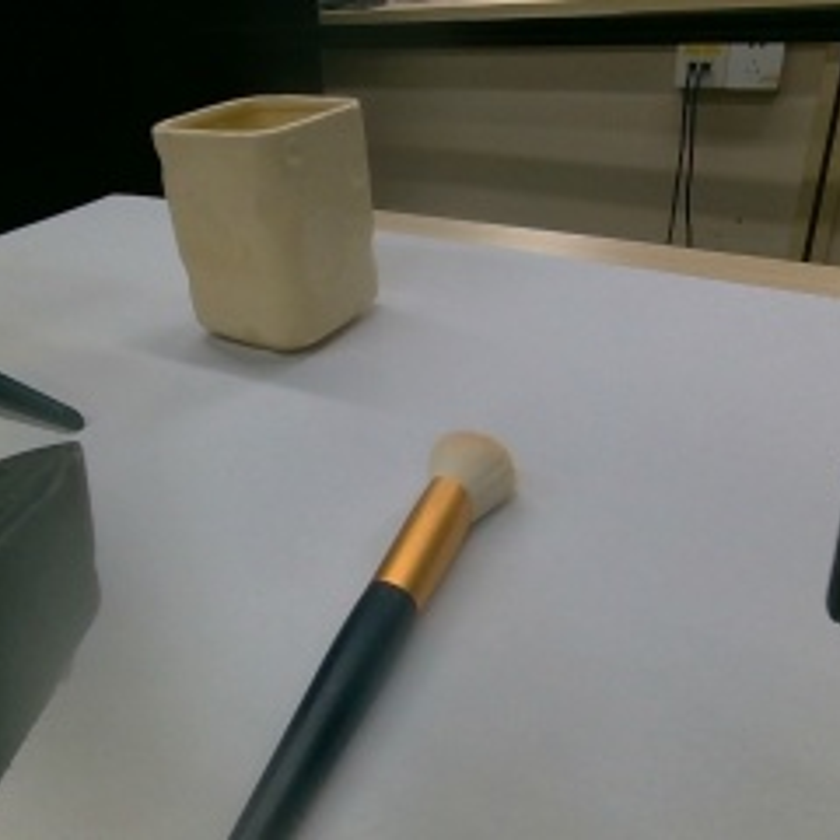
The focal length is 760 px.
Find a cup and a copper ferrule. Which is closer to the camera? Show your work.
Cup: pixel (260, 152), depth ≈ 32.4 cm
Copper ferrule: pixel (432, 537), depth ≈ 23.0 cm
Depths: 23.0 < 32.4
Answer: copper ferrule
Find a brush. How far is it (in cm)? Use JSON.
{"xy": [470, 467], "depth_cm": 25.0}
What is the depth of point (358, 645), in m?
0.200
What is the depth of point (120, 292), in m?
0.479
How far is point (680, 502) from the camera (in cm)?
25.9
